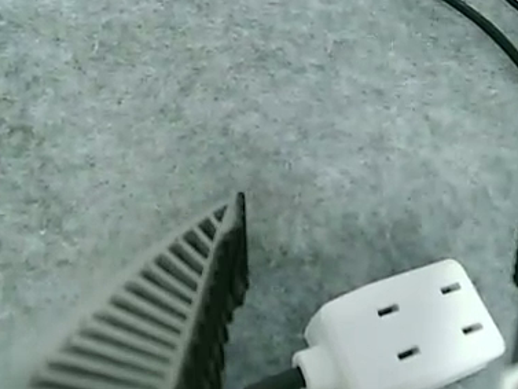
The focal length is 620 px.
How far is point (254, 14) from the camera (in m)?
0.258
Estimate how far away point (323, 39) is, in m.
0.259
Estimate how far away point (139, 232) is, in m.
0.186
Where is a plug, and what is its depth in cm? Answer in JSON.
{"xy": [411, 331], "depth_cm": 16.8}
